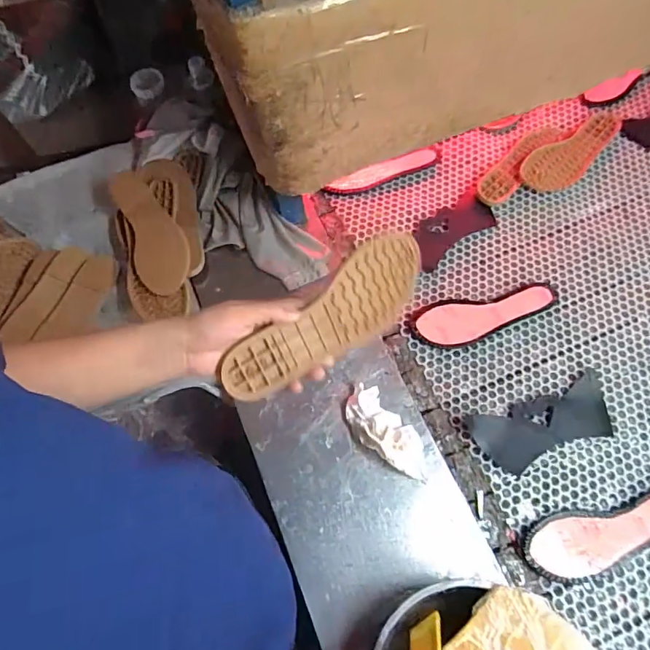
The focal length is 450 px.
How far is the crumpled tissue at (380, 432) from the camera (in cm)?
61.5
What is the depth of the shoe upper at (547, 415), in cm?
64.5
